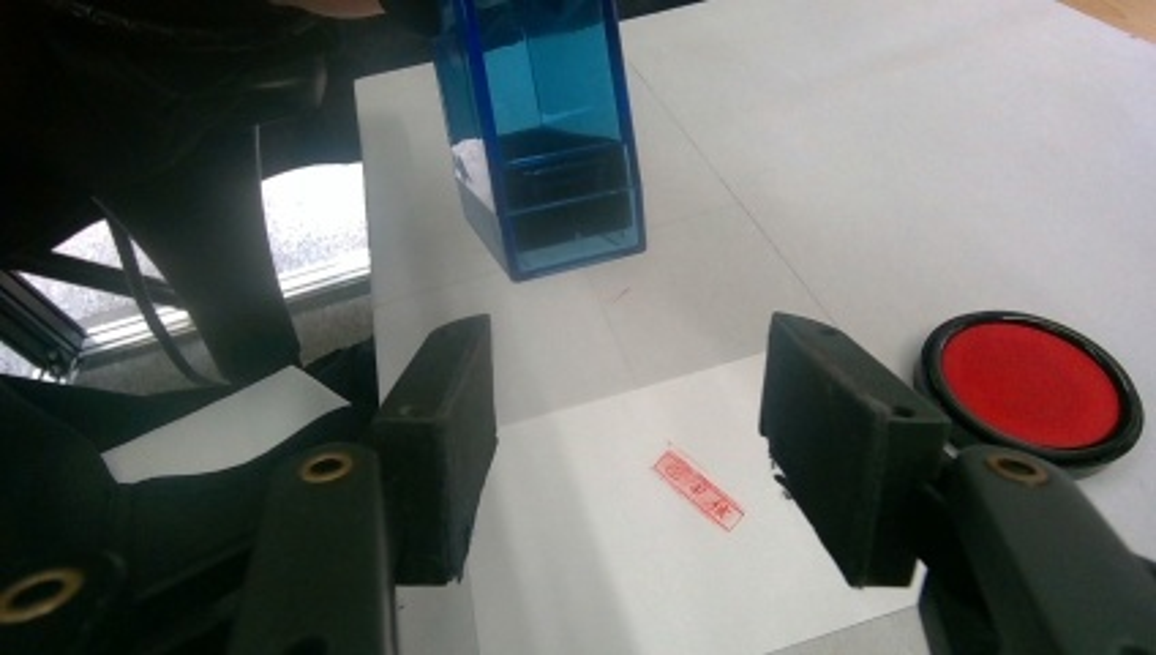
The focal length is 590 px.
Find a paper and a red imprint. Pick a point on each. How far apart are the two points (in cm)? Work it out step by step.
Paper: at (230, 429), depth: about 29.6 cm
Red imprint: at (677, 470), depth: about 22.1 cm
Gap in the image plane: about 21.2 cm
Depth gap = 29.6 - 22.1 = 7.5 cm
Distance = sqrt(gap in the image plane^2 + depth gap^2) = sqrt(21.2^2 + 7.5^2) = 22.5 cm
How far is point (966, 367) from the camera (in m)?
0.222
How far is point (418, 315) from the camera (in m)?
0.290
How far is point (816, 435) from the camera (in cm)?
8.6
